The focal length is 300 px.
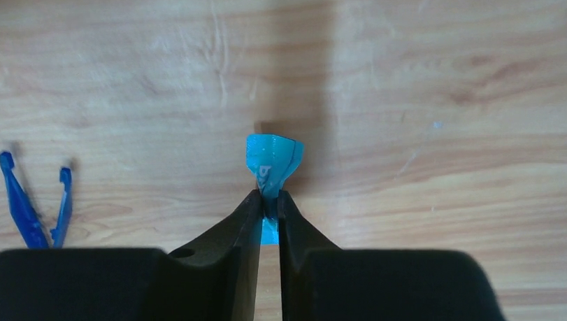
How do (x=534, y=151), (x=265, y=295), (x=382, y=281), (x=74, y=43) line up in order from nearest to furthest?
(x=382, y=281) < (x=74, y=43) < (x=534, y=151) < (x=265, y=295)

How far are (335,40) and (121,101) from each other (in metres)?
0.088

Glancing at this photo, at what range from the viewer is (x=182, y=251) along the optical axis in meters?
0.075

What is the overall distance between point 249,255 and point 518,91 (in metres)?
0.119

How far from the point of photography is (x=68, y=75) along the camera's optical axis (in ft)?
0.377

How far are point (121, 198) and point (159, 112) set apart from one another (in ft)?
0.200

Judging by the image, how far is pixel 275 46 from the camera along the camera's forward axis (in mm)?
107

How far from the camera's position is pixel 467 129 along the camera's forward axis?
127 millimetres

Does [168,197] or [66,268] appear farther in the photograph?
[168,197]

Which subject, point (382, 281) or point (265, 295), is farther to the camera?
point (265, 295)

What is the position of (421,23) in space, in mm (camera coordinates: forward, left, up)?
(101, -47, 47)

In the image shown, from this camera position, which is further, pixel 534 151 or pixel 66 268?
pixel 534 151

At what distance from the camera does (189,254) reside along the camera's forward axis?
71mm

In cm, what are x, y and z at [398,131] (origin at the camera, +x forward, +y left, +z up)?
(12.8, -4.9, 1.3)

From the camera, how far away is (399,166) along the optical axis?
0.140 m

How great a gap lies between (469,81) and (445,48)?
0.060ft

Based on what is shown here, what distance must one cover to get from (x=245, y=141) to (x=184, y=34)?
0.162 feet

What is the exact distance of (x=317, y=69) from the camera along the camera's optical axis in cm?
11.2

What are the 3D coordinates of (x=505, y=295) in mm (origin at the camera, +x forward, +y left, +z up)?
(209, -155, -94)

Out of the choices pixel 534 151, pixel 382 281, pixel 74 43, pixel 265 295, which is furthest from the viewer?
pixel 265 295

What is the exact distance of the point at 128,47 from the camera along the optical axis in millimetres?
108

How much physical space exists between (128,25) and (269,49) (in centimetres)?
5.0

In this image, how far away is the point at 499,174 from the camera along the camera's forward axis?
0.142 metres
